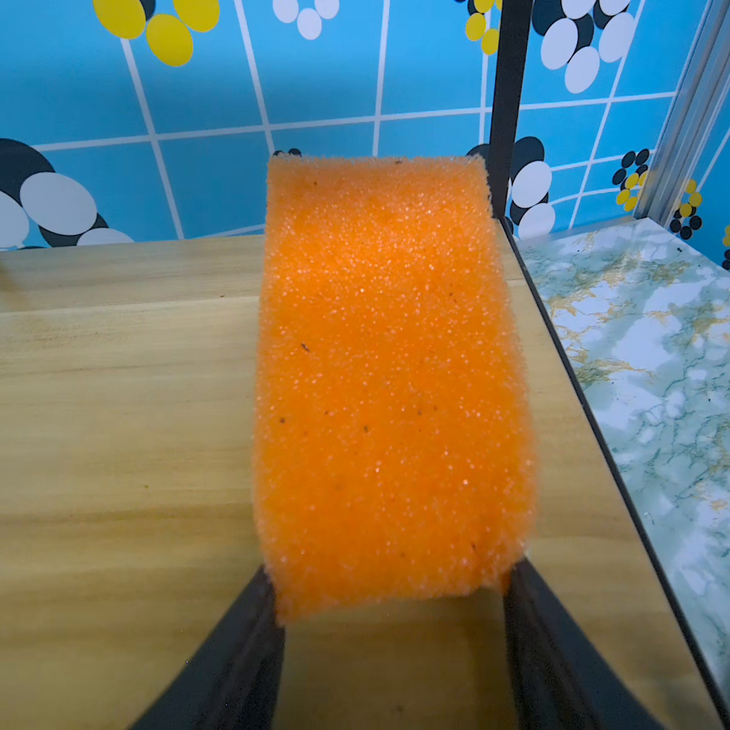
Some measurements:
the orange sponge near (x=391, y=379) fingertip range: 4.2 cm.
